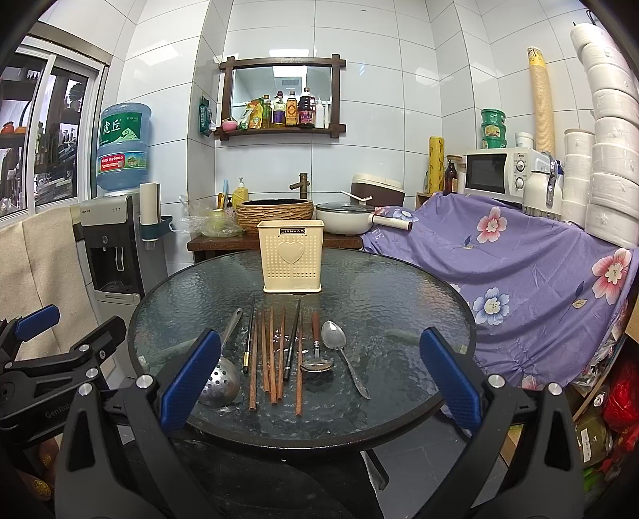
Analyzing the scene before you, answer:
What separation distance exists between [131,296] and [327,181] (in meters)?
1.24

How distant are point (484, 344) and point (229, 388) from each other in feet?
2.55

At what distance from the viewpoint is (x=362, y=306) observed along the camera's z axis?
20.12 inches

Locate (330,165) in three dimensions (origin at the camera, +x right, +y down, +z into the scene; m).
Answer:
(0.074, -0.562, 1.429)

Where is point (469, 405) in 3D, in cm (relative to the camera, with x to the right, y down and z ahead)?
(5.2, 5.1, 6.1)

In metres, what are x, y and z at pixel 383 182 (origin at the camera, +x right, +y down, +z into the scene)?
(0.356, -0.416, 1.276)

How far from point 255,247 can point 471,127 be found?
1.38 m

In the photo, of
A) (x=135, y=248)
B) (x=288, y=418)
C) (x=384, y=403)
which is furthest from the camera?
(x=135, y=248)

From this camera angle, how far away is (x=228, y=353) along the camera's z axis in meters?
0.35

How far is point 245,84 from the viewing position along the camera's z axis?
1.22 meters

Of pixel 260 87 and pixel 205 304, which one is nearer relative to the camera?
pixel 205 304

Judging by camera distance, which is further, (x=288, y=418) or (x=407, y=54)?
(x=407, y=54)

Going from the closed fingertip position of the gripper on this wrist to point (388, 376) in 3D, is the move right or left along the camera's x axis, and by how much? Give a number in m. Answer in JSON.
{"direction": "right", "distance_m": 0.098}

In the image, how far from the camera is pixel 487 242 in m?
0.81

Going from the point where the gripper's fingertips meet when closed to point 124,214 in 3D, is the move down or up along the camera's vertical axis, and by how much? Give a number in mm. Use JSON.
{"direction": "up", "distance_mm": 203}

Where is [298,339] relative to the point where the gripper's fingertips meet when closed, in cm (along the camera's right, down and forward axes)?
(-3.4, 9.8, 26.1)

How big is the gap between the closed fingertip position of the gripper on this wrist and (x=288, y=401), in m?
0.20

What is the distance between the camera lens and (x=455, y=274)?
2.661 ft

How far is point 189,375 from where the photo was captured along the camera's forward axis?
0.08 meters

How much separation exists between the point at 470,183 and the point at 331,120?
0.87 metres

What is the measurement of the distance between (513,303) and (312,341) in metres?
0.66

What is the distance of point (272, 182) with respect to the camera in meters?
1.43

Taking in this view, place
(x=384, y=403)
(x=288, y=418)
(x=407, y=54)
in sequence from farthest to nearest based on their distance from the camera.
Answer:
(x=407, y=54) > (x=384, y=403) > (x=288, y=418)

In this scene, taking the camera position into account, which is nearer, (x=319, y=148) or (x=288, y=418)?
(x=288, y=418)

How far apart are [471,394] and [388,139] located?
1614mm

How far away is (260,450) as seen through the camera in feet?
0.65

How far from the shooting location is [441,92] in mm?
1283
